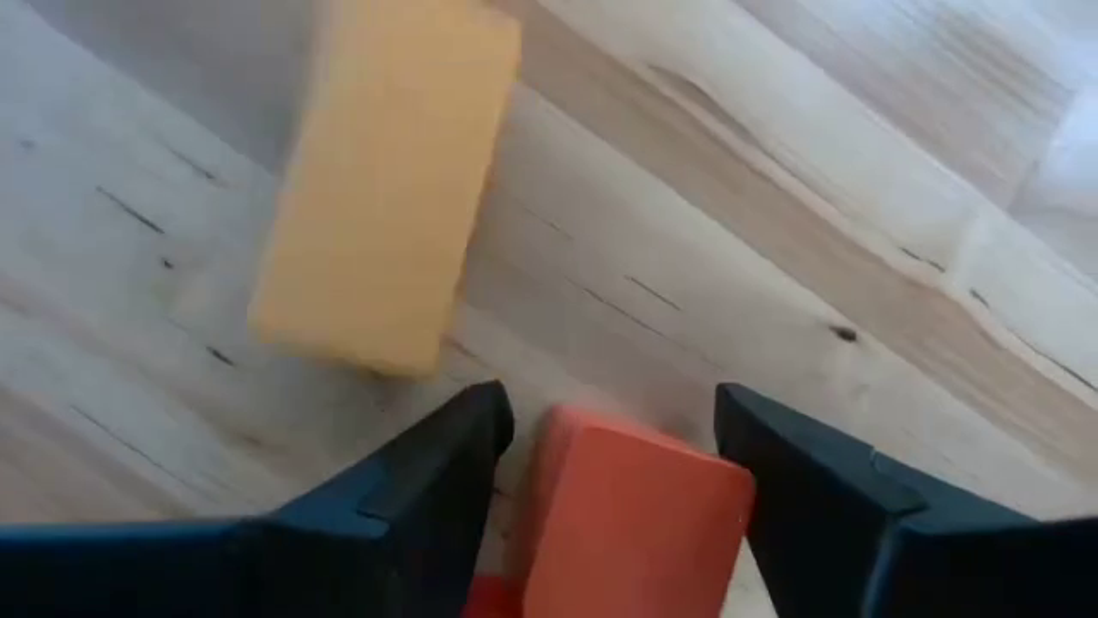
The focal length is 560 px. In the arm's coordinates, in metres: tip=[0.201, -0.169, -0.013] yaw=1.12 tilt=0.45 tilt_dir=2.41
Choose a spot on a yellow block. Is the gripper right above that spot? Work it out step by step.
Yellow block: at (386, 189)
Going straight down, the gripper lands at: (613, 405)
Offset right in the image: about -0.041 m
Offset up in the image: about 0.036 m
Image right, in the arm's axes = (cos(yaw), sin(yaw)) = (cos(1.12), sin(1.12)) = (0.436, 0.900)
Image up, in the arm's axes = (-sin(yaw), cos(yaw)) = (-0.900, 0.436)
Move = offset right * image right + offset up * image up = -0.041 * (0.436, 0.900) + 0.036 * (-0.900, 0.436) = (-0.050, -0.021) m
Goal = tip + move = (0.201, -0.169) + (-0.050, -0.021) = (0.151, -0.190) m
Distance to move = sqrt((-0.050)^2 + (-0.021)^2) = 0.054 m
Lined up (within 0.02 m)? 0.054 >= 0.02, so no
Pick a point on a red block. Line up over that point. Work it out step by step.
Red block: at (627, 514)
Going straight down, the gripper lands at: (613, 405)
Offset right in the image: about -0.004 m
Offset up in the image: about -0.012 m
Image right, in the arm's axes = (cos(yaw), sin(yaw)) = (cos(1.12), sin(1.12)) = (0.436, 0.900)
Image up, in the arm's axes = (-sin(yaw), cos(yaw)) = (-0.900, 0.436)
Move = offset right * image right + offset up * image up = -0.004 * (0.436, 0.900) + (-0.012) * (-0.900, 0.436) = (0.009, -0.009) m
Goal = tip + move = (0.201, -0.169) + (0.009, -0.009) = (0.210, -0.178) m
Distance to move = sqrt(0.009^2 + (-0.009)^2) = 0.013 m
Lined up already (within 0.02 m)? 0.013 < 0.02, so yes
